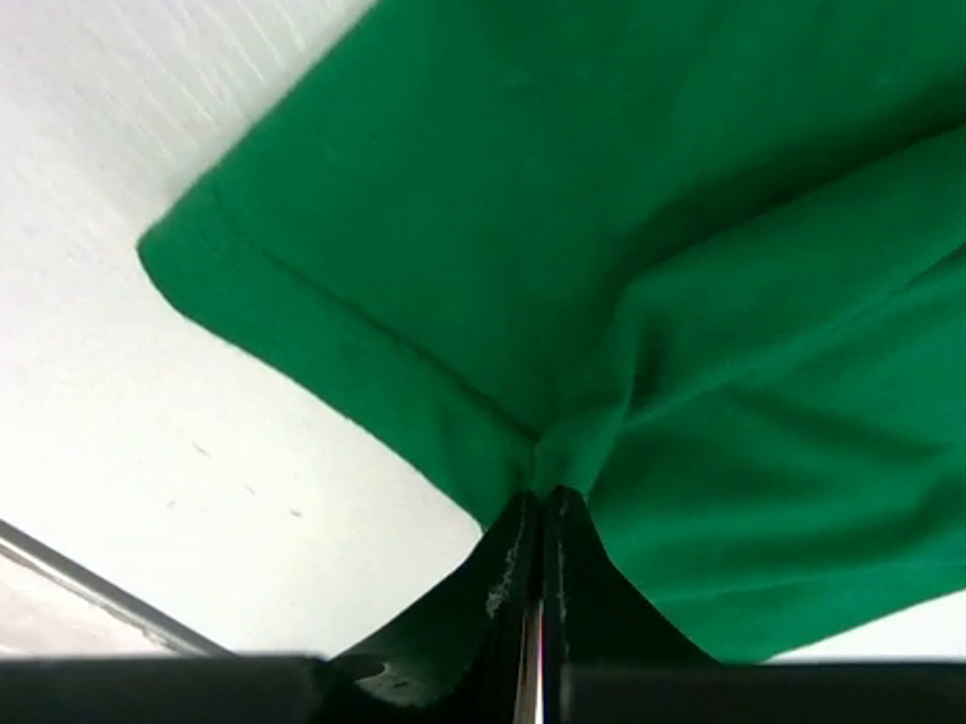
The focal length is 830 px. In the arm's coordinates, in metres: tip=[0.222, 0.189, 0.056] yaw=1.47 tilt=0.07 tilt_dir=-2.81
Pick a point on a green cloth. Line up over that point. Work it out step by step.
Green cloth: at (797, 224)
Where the gripper would land: (554, 400)
Error right in the image ≈ 0.041 m
Error up in the image ≈ 0.042 m
Image right, in the arm's axes = (cos(yaw), sin(yaw)) = (cos(1.47), sin(1.47)) = (0.101, 0.995)
Image up, in the arm's axes = (-sin(yaw), cos(yaw)) = (-0.995, 0.101)
Move = error right × image right + error up × image up = 0.041 × (0.101, 0.995) + 0.042 × (-0.995, 0.101) = (-0.038, 0.045) m
Goal = tip + move = (0.222, 0.189) + (-0.038, 0.045) = (0.184, 0.234) m
Distance to move = √((-0.038)² + 0.045²) = 0.059 m
Already lined up (within 0.02 m)? 0.059 ≥ 0.02, so no
